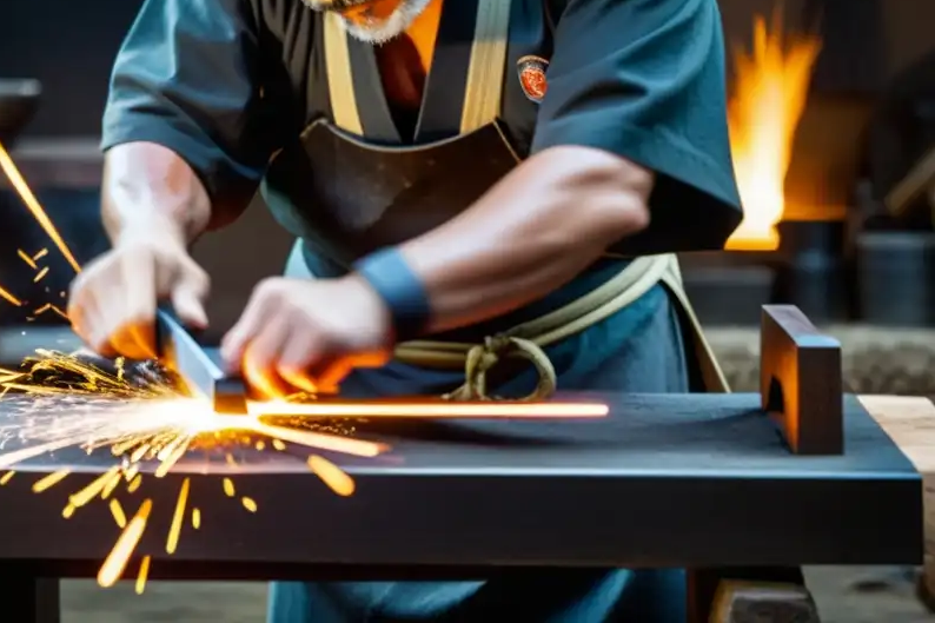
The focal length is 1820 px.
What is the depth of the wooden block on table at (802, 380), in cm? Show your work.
Opposite edges: (796, 306), (798, 454)
Real size ≈ 17.4 cm
Apparent size = √((798 − 796)² + (454 − 306)²) = 148 px
Distance from the camera = focal length × real size / apparent size = 1820 × 17.4 / 148 = 214.0 cm
